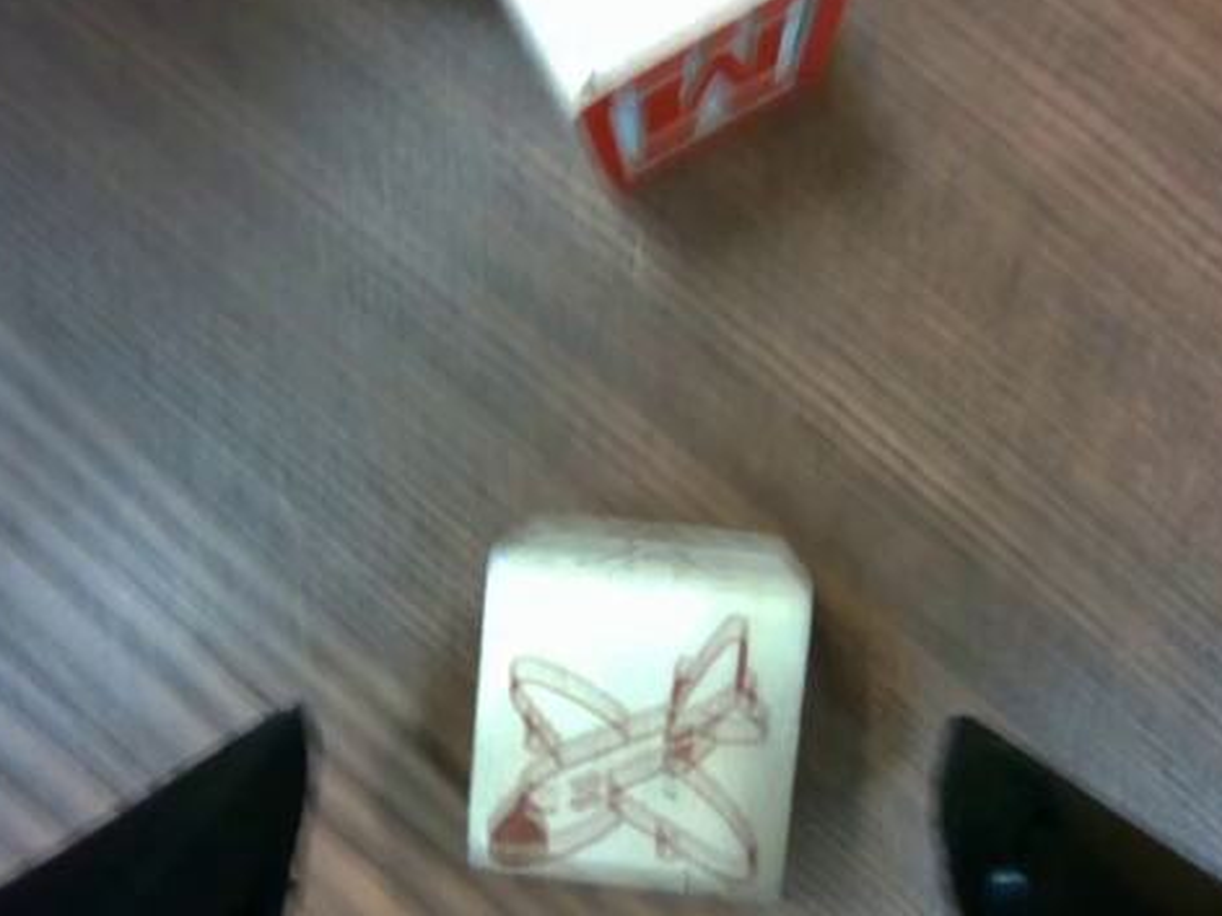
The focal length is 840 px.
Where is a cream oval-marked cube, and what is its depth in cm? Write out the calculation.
Pixel: (647, 618)
Edge pixels: (478, 686), (798, 722)
Size in pixels = sqrt((798 - 478)**2 + (722 - 686)**2) = 322 px
Physical size ~ 3.0 cm
Depth = focal length * physical size / size in pixels = 840 * 3.0 / 322 = 7.8 cm
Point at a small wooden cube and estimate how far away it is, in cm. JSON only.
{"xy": [670, 55], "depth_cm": 7.6}
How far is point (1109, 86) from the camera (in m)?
0.099
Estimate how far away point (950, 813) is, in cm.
9.0
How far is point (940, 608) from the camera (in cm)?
10.3
